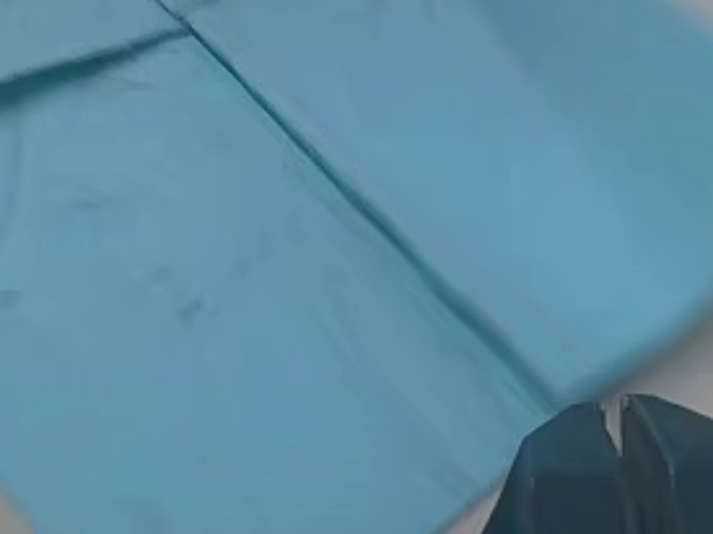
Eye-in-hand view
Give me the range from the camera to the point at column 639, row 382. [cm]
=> 11.0 cm
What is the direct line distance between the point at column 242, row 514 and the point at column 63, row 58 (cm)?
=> 6.8 cm
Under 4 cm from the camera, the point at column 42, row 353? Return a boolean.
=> False
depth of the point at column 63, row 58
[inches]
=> 5.4 in
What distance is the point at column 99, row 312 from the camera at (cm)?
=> 11.4 cm
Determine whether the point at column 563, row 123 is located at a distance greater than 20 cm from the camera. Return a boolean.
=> False
